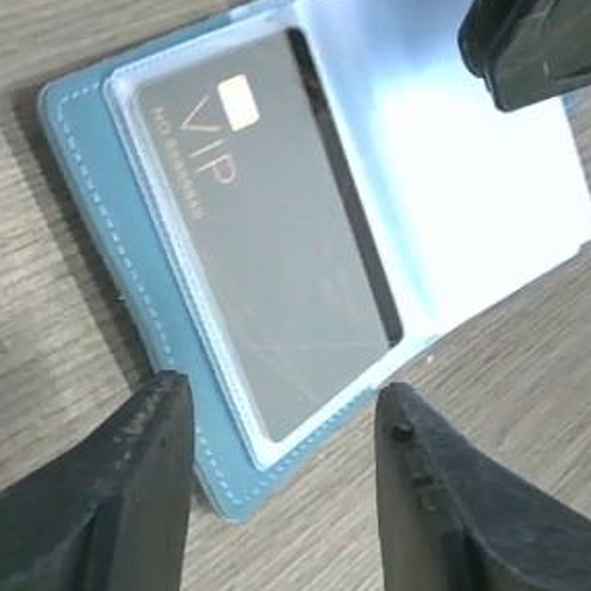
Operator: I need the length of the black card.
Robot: approximately 0.086 m
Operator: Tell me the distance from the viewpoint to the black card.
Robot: approximately 0.200 m
